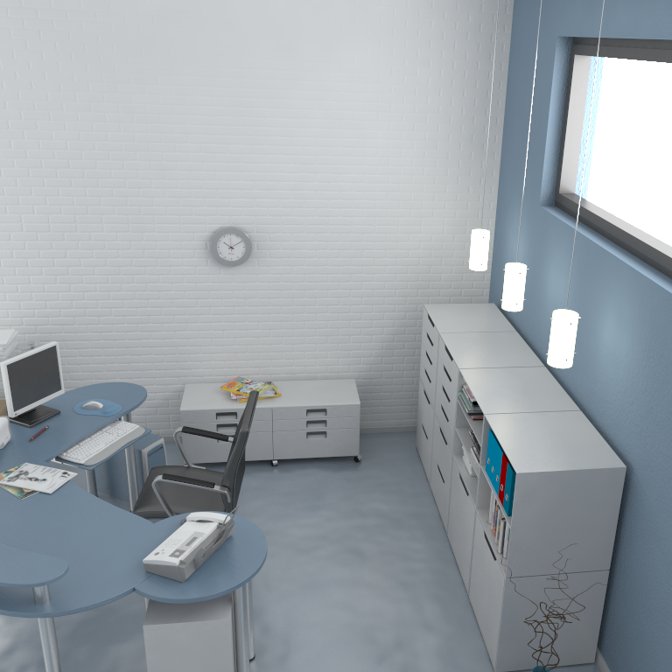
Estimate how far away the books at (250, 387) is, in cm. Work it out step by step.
Opposite edges: (231, 395), (278, 389)
True size: about 33.7 cm
Apparent size = sqrt((278 - 231)^2 + (395 - 389)^2) = 47 px
Focal length: about 780 px
Distance from the camera = focal length * true size / apparent size = 780 * 33.7 / 47 = 559.3 cm
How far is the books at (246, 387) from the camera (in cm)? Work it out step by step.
Opposite edges: (221, 386), (279, 395)
True size: about 41.8 cm
Apparent size = sqrt((279 - 221)^2 + (395 - 386)^2) = 59 px
Distance from the camera = focal length * true size / apparent size = 780 * 41.8 / 59 = 552.6 cm
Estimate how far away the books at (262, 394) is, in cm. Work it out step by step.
Opposite edges: (231, 396), (278, 390)
True size: about 34.0 cm
Apparent size = sqrt((278 - 231)^2 + (396 - 390)^2) = 47 px
Distance from the camera = focal length * true size / apparent size = 780 * 34.0 / 47 = 564.3 cm
